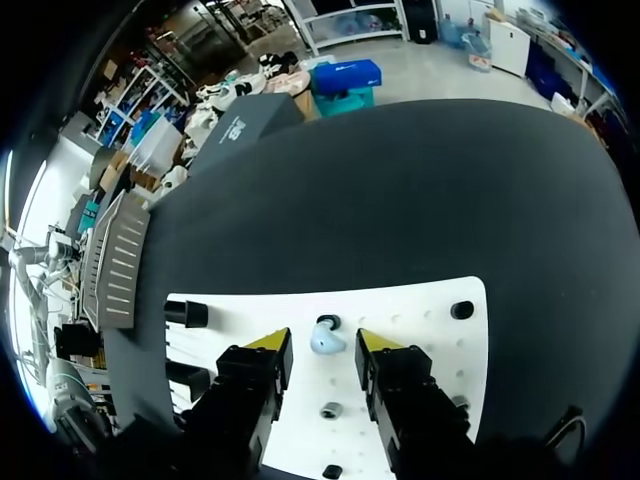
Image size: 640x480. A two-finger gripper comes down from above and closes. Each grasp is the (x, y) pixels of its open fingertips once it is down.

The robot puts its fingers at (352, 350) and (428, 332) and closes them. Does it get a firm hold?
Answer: No

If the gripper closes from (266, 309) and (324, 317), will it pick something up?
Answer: No

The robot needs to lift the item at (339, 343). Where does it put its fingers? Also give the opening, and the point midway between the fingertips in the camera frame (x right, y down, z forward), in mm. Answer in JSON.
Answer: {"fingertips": [[330, 365], [342, 302]], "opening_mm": 40, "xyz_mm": [7, 49, 117]}

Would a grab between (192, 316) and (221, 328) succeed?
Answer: Yes

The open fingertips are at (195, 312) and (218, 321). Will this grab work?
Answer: Yes

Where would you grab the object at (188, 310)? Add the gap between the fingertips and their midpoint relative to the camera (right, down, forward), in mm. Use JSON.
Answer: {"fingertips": [[201, 344], [213, 286]], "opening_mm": 54, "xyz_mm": [-100, 56, 153]}

